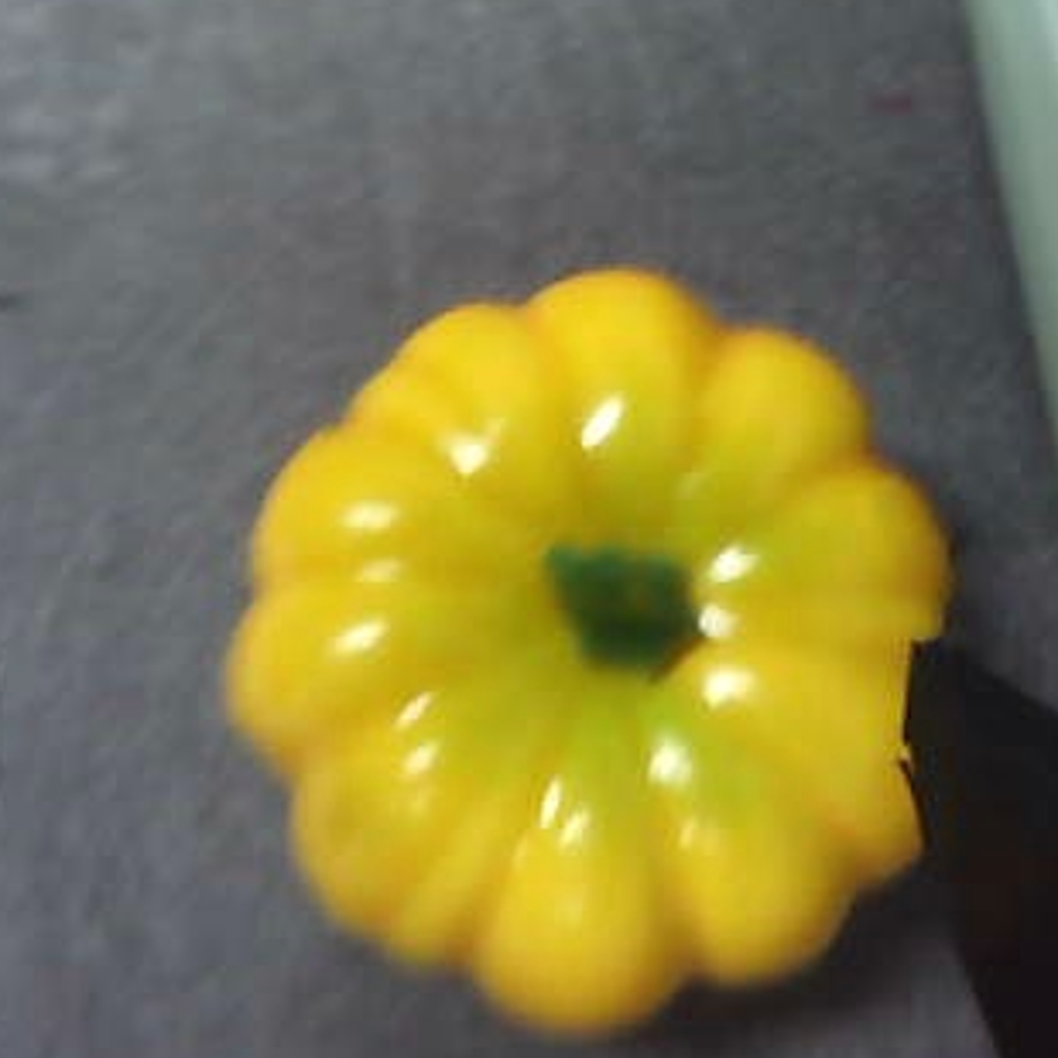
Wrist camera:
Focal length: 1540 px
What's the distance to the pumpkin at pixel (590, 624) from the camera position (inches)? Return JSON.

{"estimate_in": 6.1}

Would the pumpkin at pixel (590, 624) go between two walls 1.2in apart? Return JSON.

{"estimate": false}

